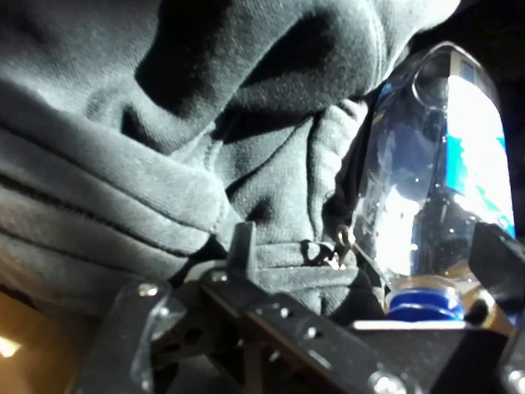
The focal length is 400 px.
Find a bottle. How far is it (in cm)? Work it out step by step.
Location: (435, 175)
Endpoints: (359, 190), (508, 175)
Size in pixels = √((508 - 359)² + (190 - 175)²) = 150 px
Physical size ≈ 6.8 cm
Distance from the camera = focal length × physical size / size in pixels = 400 × 6.8 / 150 = 18.1 cm
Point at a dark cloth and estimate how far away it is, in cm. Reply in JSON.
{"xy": [151, 121], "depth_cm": 15.8}
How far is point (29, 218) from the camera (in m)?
0.120
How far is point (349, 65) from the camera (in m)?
0.171
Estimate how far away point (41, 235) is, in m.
0.123
